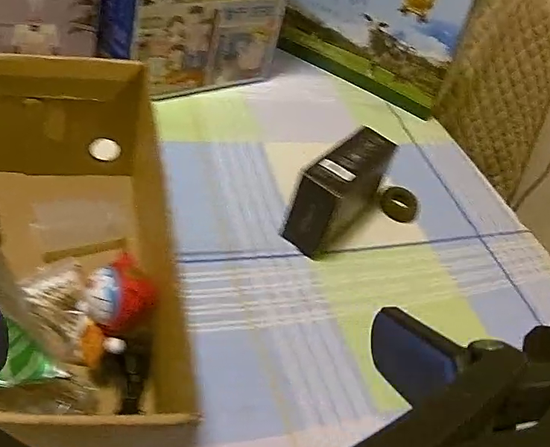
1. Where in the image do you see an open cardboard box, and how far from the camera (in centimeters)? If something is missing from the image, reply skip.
(27, 107), 45.2 centimeters
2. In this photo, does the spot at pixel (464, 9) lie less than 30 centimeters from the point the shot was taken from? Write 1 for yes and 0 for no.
0
